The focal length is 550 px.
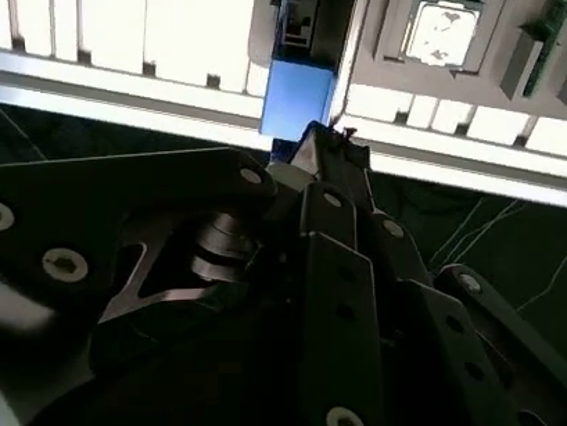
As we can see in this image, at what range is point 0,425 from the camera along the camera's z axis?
0.219 ft

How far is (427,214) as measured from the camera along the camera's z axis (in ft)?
4.424

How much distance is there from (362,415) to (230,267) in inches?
1.96

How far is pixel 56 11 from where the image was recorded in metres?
0.312

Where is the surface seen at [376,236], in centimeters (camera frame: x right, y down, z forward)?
(2.1, 0.5, 12.2)

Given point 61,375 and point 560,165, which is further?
point 560,165

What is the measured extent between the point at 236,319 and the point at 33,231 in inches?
1.26

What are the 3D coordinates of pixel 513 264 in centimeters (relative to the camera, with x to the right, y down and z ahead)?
(60.5, 13.5, 144.0)

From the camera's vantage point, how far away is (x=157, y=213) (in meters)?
0.095

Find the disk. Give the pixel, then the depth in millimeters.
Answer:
(298, 97), 170 millimeters

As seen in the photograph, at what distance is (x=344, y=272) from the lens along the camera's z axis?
3.74 inches

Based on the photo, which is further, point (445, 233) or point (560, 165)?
point (445, 233)

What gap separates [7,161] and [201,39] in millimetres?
1141

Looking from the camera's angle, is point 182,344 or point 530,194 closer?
point 182,344

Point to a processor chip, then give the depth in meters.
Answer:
[440,28], 0.291 meters

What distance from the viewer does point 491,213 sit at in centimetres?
135.1

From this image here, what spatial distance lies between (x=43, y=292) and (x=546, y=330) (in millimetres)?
1735

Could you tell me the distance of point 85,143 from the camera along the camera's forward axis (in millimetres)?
1253

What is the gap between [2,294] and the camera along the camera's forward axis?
6.8cm
